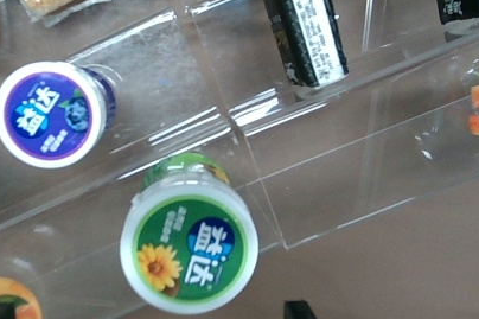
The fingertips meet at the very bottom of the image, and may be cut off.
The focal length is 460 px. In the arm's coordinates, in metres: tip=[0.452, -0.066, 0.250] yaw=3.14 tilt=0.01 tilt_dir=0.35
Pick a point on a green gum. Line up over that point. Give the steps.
Green gum: pixel (190, 249)
Where the gripper would land: (159, 275)
Offset right in the image ≈ 0.012 m
Offset up in the image ≈ 0.010 m
Image right, in the arm's axes = (cos(yaw), sin(yaw)) = (cos(3.14), sin(3.14)) = (-1.000, 0.002)
Image up, in the arm's axes = (-sin(yaw), cos(yaw)) = (-0.002, -1.000)
Move = offset right × image right + offset up × image up = 0.012 × (-1.000, 0.002) + 0.010 × (-0.002, -1.000) = (-0.012, -0.010) m
Target = tip + move = (0.452, -0.066) + (-0.012, -0.010) = (0.440, -0.076) m
Distance to move = √((-0.012)² + (-0.010)²) = 0.016 m
Lined up already (within 0.02 m)? 0.016 < 0.02, so yes
